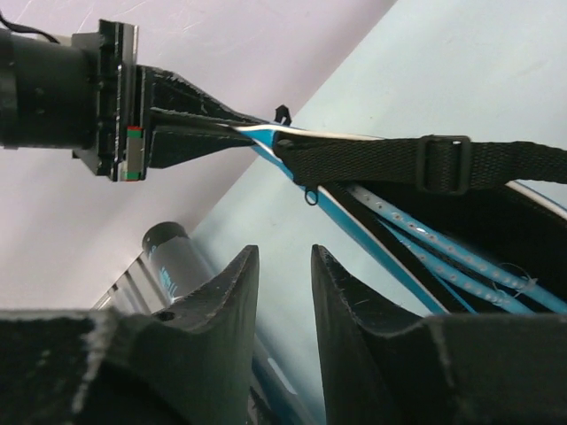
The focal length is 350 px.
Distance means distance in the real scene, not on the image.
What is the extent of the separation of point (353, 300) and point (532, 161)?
0.319 feet

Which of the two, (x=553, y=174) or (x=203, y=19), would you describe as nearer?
(x=553, y=174)

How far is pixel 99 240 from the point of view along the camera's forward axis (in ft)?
1.790

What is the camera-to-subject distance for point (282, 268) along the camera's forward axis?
439mm

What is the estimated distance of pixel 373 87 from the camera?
0.542m

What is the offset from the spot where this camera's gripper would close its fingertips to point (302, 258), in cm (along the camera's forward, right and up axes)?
(28.3, 2.0, -3.7)

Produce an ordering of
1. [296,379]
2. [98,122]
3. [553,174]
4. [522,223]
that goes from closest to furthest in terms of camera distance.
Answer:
1. [553,174]
2. [522,223]
3. [98,122]
4. [296,379]

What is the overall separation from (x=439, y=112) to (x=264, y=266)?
12.05 inches

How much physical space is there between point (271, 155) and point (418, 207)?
3.52 inches

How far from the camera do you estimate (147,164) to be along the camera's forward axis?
0.650 ft

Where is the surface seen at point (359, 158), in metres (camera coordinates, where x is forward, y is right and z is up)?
(0.161, 0.033, 0.026)

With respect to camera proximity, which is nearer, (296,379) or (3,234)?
(296,379)

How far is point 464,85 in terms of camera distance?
456mm

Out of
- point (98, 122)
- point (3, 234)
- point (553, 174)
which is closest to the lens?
point (553, 174)

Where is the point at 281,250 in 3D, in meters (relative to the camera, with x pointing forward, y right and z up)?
(0.456, -0.008, -0.046)

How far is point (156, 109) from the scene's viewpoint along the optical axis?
0.191 metres

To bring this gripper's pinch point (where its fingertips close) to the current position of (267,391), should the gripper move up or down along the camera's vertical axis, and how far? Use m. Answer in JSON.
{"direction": "down", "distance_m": 0.146}

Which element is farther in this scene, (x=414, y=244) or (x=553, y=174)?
(x=414, y=244)

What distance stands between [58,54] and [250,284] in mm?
165

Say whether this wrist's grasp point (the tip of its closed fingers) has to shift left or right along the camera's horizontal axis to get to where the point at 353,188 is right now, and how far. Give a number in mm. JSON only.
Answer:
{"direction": "right", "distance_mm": 34}

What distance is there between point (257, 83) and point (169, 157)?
0.440 meters

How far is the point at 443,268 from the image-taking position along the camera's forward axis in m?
0.173

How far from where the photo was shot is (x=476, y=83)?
0.448 meters

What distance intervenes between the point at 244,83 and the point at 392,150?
0.491 metres

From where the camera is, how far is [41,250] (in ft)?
1.638

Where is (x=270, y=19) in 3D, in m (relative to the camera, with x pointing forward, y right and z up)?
(0.567, -0.028, 0.321)

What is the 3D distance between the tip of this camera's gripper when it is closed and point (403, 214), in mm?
67
